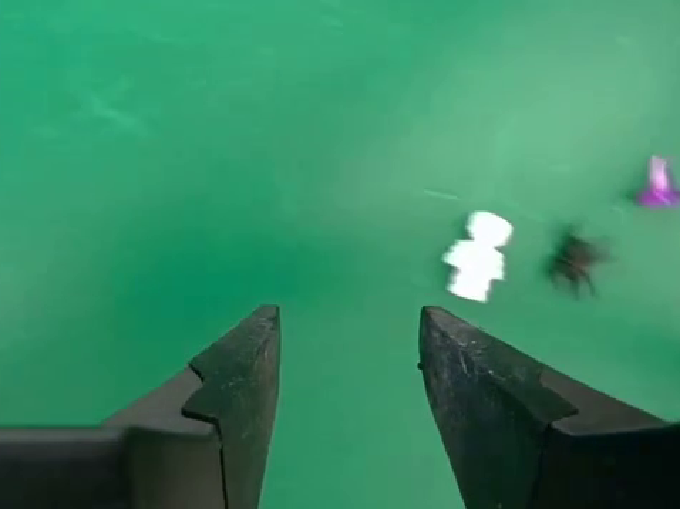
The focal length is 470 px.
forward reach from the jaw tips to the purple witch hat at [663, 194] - 10.8 centimetres
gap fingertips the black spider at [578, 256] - 14.1 centimetres
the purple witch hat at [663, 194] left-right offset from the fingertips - right by 14.4 centimetres
